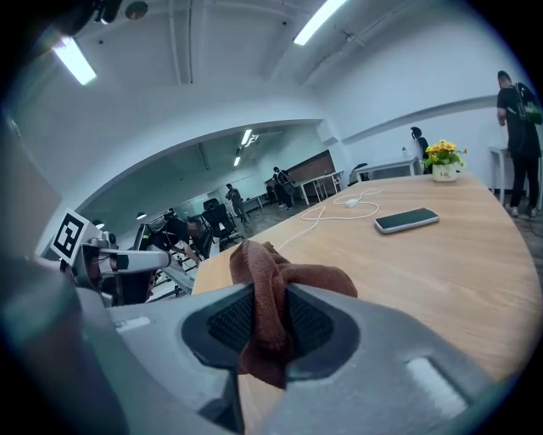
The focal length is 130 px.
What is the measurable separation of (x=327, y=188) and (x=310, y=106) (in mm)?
2320

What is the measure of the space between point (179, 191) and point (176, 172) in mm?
872

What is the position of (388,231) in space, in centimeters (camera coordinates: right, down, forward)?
(26.2, 2.7, 23.4)

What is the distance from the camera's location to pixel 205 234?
2806 mm

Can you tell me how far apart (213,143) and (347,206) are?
5095 mm

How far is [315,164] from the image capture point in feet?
12.248

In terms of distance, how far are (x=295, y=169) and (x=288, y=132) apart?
4.528 feet

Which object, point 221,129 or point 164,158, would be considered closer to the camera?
point 221,129

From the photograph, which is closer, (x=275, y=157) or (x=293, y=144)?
(x=293, y=144)

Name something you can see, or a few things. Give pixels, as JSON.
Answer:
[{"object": "cloth", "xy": [292, 276]}]

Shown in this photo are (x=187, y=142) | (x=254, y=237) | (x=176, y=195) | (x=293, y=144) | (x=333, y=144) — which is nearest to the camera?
(x=254, y=237)

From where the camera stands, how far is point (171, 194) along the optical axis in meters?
4.513

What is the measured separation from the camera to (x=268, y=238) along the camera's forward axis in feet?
1.677

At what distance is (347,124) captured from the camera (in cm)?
226.7

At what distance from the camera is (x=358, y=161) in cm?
255.8

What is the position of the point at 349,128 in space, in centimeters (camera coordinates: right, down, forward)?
(171.3, -205.0, 229.2)

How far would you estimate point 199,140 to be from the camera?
1.740 metres

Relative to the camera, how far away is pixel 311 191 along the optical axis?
446.6 centimetres
